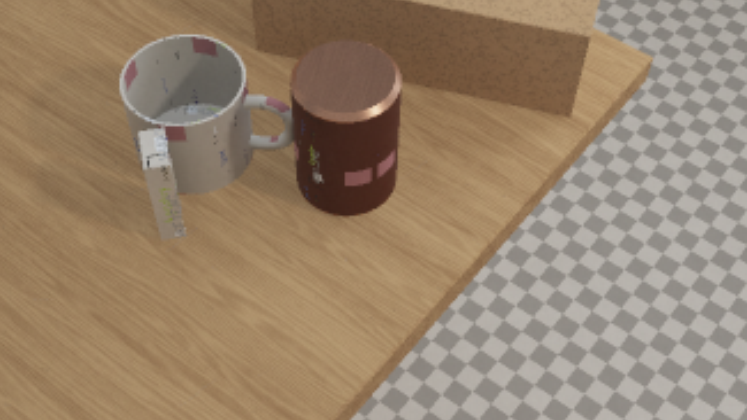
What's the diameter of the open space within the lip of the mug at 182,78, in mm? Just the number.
84
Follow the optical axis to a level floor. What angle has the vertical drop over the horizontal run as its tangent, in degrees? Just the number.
53
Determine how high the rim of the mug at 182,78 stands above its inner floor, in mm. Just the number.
71
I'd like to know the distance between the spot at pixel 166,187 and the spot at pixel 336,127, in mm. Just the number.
123
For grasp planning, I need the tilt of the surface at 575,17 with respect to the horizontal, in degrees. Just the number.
0
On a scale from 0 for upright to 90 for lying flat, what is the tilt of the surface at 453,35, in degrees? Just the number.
0
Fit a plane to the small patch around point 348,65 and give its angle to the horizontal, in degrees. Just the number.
0
